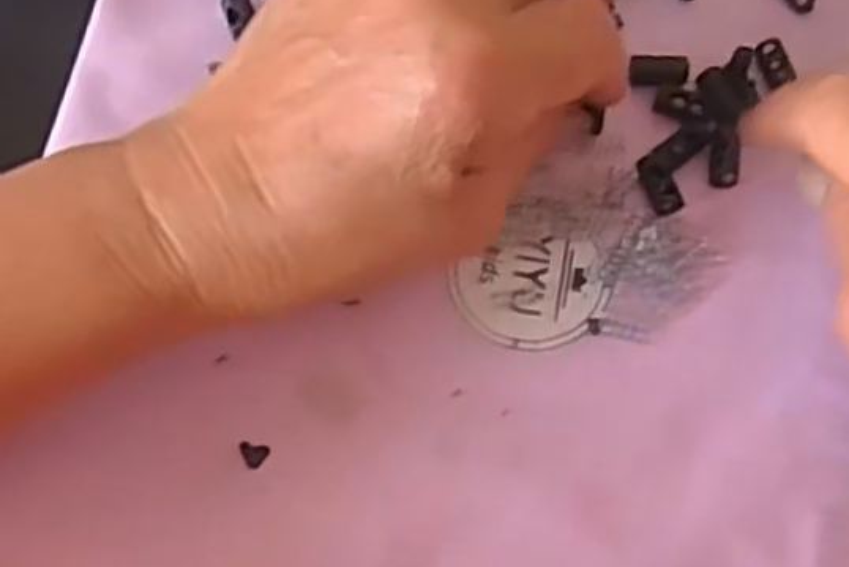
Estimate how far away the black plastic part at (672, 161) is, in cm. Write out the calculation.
Edges: (697, 122), (656, 215)
Actual size ≈ 3.1 cm
Size in the image = √((697 - 656)² + (215 - 122)²) = 102 px
Focal length ≈ 1100 px
Depth = focal length × actual size / size in the image = 1100 × 3.1 / 102 = 33.4 cm
